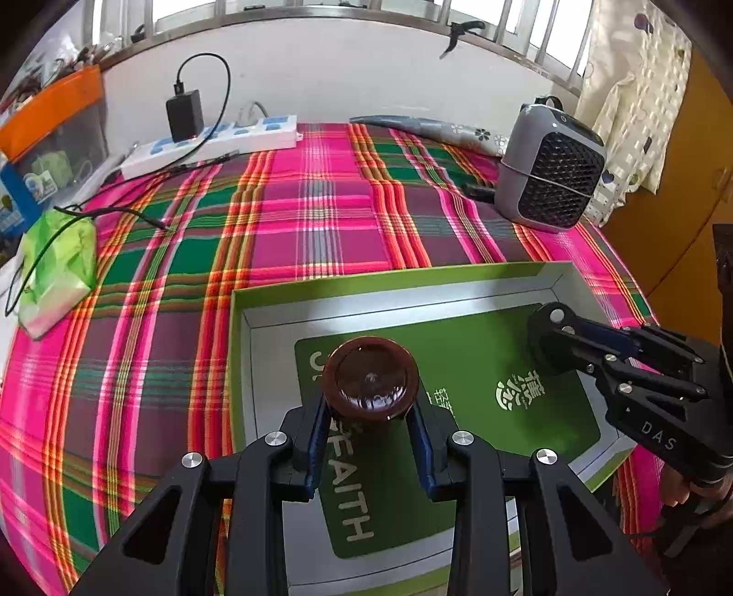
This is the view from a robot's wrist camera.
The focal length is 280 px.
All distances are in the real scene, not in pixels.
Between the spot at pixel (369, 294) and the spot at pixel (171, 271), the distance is 15 cm.
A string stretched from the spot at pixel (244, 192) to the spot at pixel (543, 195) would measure 29 cm.
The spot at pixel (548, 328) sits 15 cm from the camera.
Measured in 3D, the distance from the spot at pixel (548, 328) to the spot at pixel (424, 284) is 9 cm.
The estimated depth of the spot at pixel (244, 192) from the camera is 23 cm.
